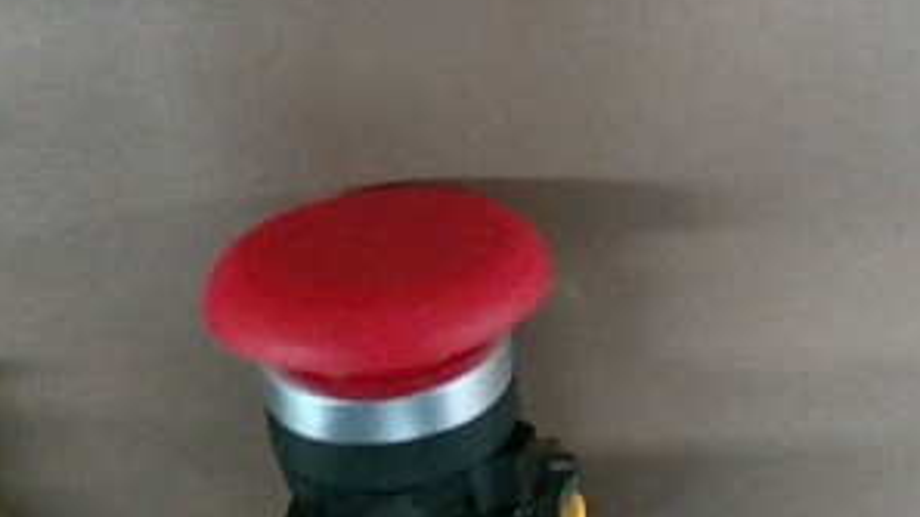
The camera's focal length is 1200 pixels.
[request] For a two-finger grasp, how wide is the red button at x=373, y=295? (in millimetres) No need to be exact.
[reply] 39 millimeters
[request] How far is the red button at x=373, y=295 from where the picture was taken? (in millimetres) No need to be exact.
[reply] 133 millimeters
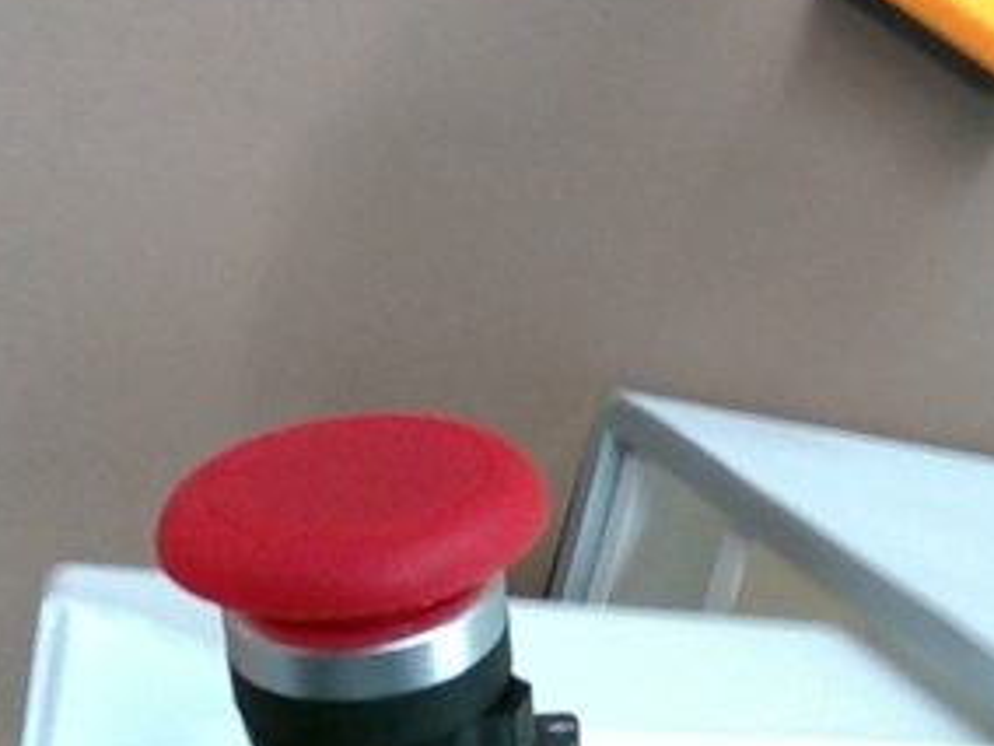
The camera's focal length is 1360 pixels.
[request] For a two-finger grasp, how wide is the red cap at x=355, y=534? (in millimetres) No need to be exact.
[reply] 39 millimeters
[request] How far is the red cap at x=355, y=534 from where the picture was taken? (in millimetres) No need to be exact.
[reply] 134 millimeters
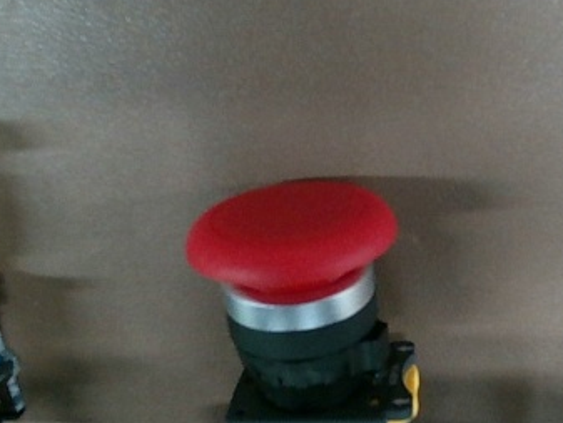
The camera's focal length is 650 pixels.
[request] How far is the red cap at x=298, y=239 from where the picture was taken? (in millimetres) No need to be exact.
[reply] 118 millimeters
